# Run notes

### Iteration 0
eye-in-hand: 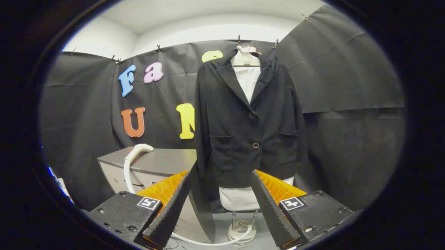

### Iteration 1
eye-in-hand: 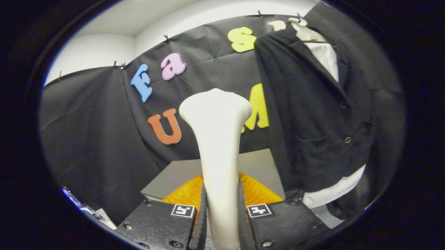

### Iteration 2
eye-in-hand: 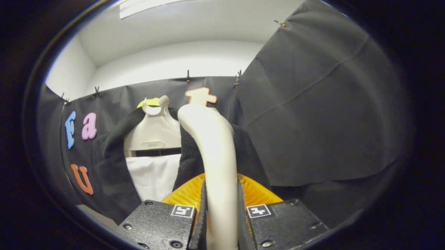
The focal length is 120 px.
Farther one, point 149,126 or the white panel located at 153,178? point 149,126
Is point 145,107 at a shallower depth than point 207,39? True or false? true
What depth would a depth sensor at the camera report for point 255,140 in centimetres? roughly 64.6 centimeters
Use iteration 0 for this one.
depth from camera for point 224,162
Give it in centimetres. roughly 43.8 centimeters
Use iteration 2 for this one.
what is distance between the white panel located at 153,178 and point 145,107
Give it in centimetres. roughly 17.2 centimeters
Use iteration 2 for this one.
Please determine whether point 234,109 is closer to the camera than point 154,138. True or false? false
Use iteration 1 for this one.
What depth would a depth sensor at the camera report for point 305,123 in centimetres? roughly 26.6 centimeters
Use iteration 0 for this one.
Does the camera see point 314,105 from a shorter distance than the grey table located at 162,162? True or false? false
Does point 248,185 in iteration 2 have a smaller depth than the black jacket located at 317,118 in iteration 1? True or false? true
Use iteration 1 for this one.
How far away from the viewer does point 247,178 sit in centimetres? roughly 12.0 centimeters
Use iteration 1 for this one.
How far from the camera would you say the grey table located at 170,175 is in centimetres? roughly 47.8 centimeters
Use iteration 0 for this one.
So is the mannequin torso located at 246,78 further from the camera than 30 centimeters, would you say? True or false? true
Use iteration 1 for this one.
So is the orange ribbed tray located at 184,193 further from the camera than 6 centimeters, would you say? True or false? true
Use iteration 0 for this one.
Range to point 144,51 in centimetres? roughly 83.4 centimeters
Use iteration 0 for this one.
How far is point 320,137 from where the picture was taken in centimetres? roughly 54.3 centimeters
